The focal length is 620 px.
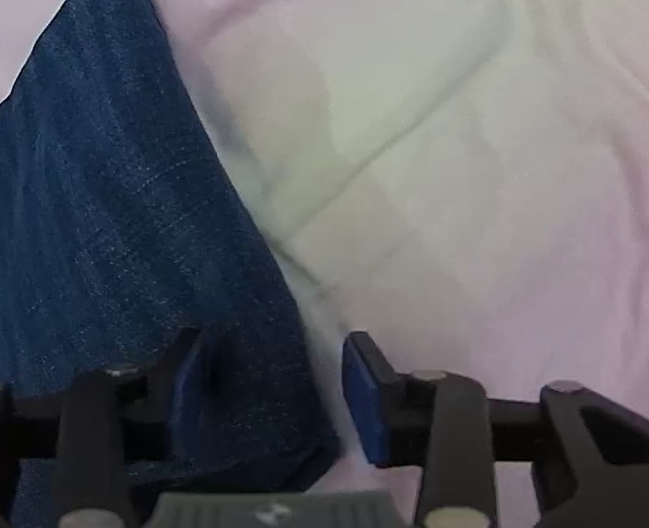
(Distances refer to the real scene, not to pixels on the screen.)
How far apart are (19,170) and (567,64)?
0.714 ft

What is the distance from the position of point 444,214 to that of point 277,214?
56 millimetres

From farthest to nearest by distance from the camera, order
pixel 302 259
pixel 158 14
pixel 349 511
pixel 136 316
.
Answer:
1. pixel 158 14
2. pixel 302 259
3. pixel 136 316
4. pixel 349 511

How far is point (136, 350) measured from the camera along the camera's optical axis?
0.17 metres

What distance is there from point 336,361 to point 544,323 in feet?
0.20

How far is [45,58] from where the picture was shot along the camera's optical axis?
243mm

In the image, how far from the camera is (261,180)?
214 millimetres

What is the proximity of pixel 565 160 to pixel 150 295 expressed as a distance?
0.13 m

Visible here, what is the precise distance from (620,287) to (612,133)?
0.152ft

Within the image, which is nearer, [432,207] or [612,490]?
[612,490]

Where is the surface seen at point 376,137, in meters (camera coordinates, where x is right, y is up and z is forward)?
(0.017, 0.041, 0.201)

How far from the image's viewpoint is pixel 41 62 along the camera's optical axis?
0.800 feet

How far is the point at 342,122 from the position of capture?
207 mm

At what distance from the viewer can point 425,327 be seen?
181 mm

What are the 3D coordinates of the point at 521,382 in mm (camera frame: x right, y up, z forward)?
(55, -34, 166)

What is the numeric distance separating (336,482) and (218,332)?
0.05 metres

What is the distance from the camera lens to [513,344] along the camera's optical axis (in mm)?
170

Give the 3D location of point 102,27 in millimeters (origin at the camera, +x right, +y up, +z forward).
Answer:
(-91, 97, 232)

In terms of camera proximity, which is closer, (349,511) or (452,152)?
(349,511)

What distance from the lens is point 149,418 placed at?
0.09 m

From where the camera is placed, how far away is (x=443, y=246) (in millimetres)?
184

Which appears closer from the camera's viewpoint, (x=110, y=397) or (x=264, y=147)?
(x=110, y=397)

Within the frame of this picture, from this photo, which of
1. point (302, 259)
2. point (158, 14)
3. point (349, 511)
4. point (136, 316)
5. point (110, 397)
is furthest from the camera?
point (158, 14)
